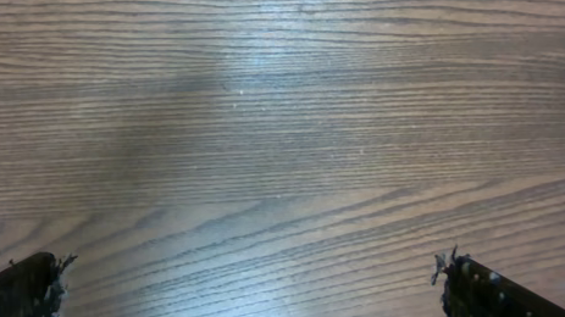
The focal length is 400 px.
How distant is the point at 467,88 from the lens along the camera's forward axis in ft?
0.984

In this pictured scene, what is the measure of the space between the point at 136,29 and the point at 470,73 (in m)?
0.241

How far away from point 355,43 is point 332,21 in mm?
23

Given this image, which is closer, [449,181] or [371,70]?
[371,70]

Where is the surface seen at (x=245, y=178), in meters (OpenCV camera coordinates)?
(-0.027, 0.014, 0.286)

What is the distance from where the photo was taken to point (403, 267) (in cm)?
32.2

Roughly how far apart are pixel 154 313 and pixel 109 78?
175 mm

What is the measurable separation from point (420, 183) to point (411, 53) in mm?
98

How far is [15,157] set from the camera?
257 millimetres

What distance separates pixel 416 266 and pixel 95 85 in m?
0.274

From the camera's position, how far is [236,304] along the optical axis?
305 millimetres

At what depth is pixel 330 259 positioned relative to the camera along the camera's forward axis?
1.016 feet

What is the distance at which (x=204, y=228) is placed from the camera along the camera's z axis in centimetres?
28.9

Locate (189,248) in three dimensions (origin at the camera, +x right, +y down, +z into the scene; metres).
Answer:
(-0.068, 0.065, 0.290)

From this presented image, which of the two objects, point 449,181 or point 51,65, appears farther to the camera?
point 449,181

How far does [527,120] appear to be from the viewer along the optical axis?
1.028 feet

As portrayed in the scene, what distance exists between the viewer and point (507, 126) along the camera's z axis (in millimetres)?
311

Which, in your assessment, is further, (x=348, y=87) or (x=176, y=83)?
(x=348, y=87)

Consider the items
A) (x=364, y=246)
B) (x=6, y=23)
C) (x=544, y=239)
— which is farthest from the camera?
(x=544, y=239)

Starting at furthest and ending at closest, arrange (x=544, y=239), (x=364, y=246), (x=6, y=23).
(x=544, y=239) → (x=364, y=246) → (x=6, y=23)

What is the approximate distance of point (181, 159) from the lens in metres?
0.276

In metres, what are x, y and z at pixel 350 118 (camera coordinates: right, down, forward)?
(0.049, -0.029, 0.290)

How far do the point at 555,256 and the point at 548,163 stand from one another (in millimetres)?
80
